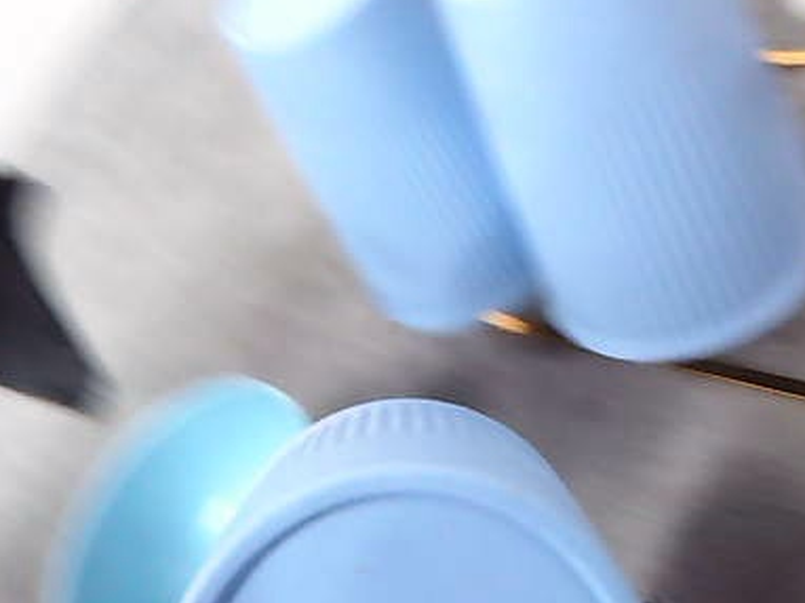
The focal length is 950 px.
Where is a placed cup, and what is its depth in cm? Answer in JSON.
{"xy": [675, 199], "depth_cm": 22.5}
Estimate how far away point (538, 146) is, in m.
0.224
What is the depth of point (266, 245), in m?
0.493
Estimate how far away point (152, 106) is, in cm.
67.0
